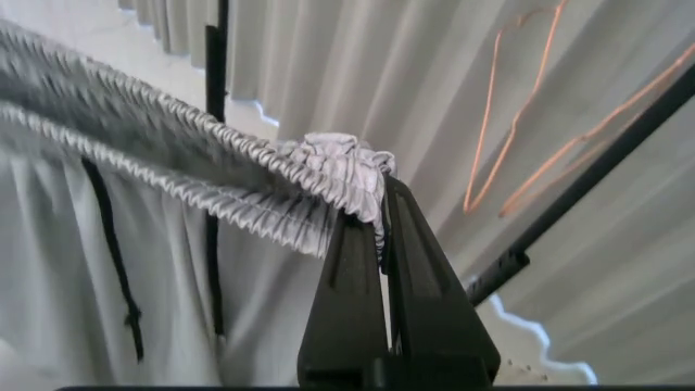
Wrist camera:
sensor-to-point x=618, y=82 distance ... 84 centimetres
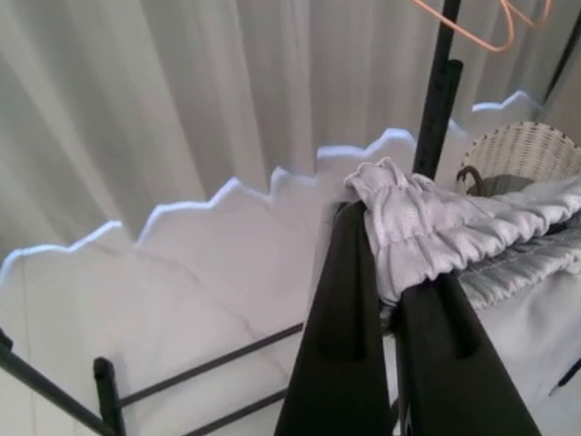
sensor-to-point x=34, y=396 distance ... 115 centimetres
